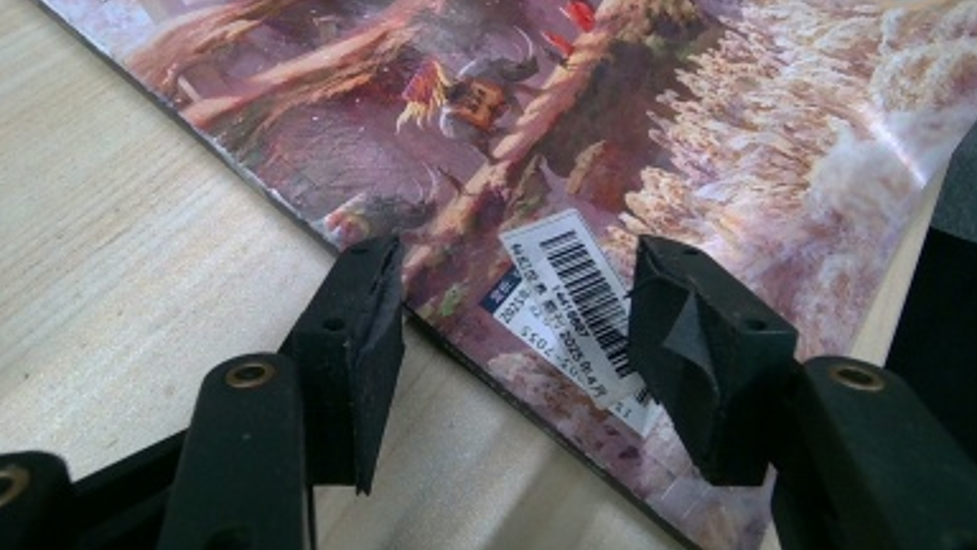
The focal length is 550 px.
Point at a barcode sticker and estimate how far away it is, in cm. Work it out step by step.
Location: (576, 291)
Endpoints: (547, 217), (610, 405)
Apparent span = √((610 − 547)² + (405 − 217)²) = 198 px
Physical span ≈ 4.2 cm
Depth = focal length × physical span ÷ apparent span = 550 × 4.2 ÷ 198 = 11.7 cm
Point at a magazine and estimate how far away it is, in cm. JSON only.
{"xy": [520, 108], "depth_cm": 13.4}
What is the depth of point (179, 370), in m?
0.10
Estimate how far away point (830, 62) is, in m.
0.15
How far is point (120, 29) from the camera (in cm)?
13.4
